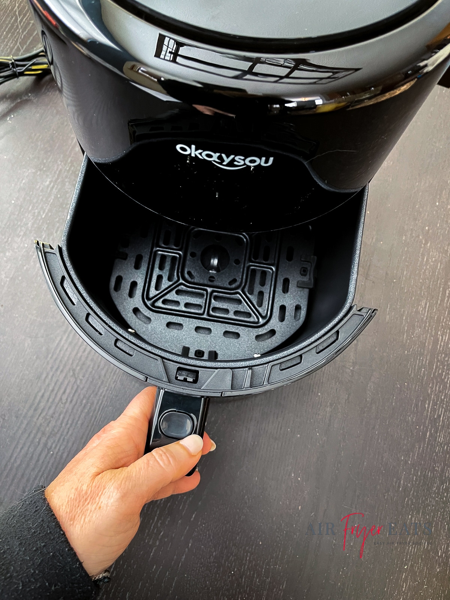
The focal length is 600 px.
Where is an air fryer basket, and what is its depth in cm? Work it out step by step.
Pixel: (204, 292)
Edge pixels: (44, 270), (372, 314)
Apparent size = √((372 − 44)² + (314 − 270)²) = 331 px
True size ≈ 26.7 cm
Distance = focal length × true size ÷ apparent size = 600 × 26.7 ÷ 331 = 48.4 cm
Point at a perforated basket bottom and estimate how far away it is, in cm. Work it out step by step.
Pixel: (212, 288)
Edge pixels: (110, 284), (308, 291)
Apparent size = √((308 − 110)² + (291 − 284)²) = 198 px
True size ≈ 16.4 cm
Distance = focal length × true size ÷ apparent size = 600 × 16.4 ÷ 198 = 49.7 cm
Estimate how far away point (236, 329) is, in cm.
48.8
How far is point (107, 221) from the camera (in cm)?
49.2
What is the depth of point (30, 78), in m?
0.603
